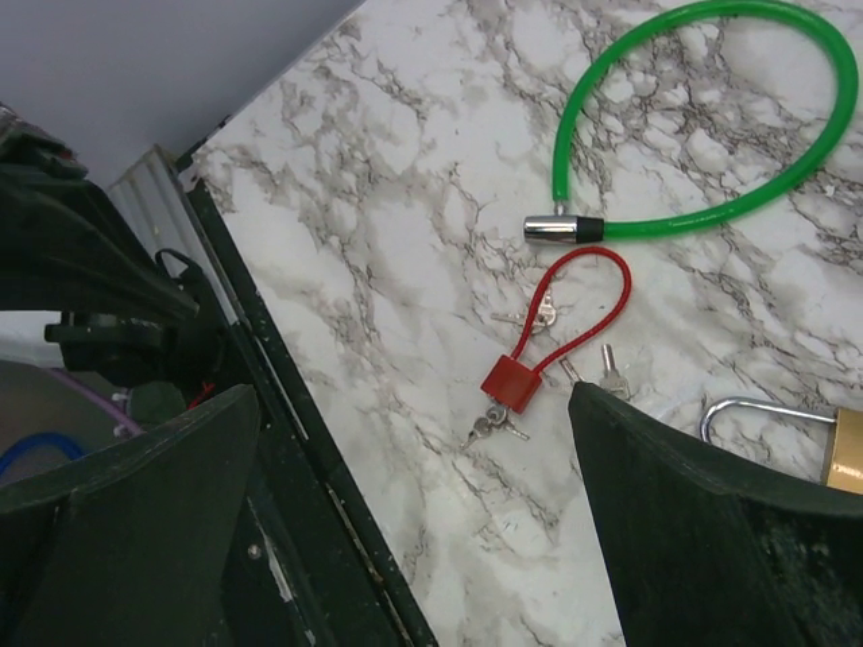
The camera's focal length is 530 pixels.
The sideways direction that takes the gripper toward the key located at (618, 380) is right.
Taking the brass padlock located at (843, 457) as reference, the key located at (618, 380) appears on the left side in the photo.
